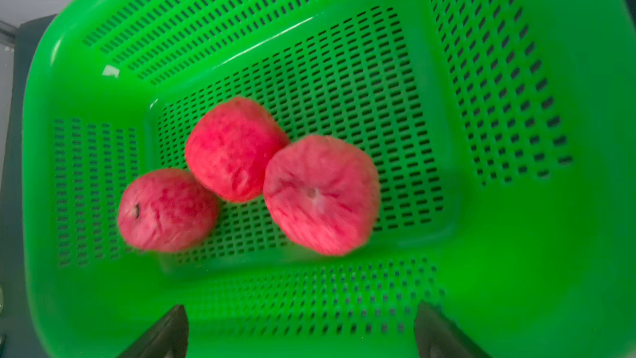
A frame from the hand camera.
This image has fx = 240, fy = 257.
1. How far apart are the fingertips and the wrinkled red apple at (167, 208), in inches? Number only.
5.3
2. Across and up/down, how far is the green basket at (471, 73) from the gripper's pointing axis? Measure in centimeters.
right by 10.3, up by 7.8
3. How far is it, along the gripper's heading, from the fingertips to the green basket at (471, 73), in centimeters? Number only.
9.3
